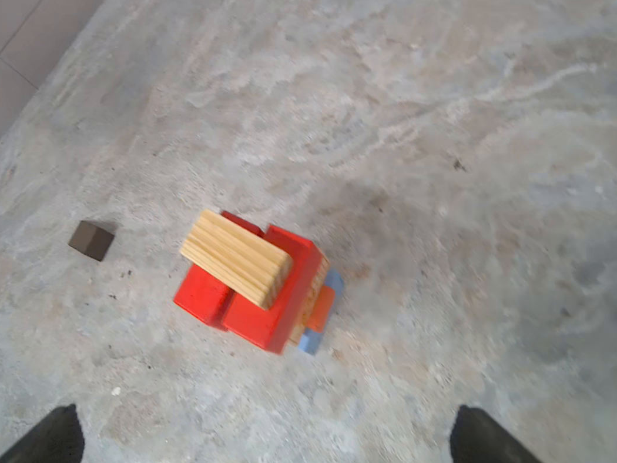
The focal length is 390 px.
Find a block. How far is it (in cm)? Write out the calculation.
Location: (251, 264)
Endpoints: (189, 232), (282, 284)
Apparent span = sqrt((282 - 189)^2 + (284 - 232)^2) = 107 px
True span ≈ 6.2 cm
Depth = focal length * true span / apparent span = 390 * 6.2 / 107 = 22.6 cm
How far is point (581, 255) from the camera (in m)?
0.271
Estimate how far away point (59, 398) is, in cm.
37.7
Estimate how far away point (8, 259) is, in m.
0.480
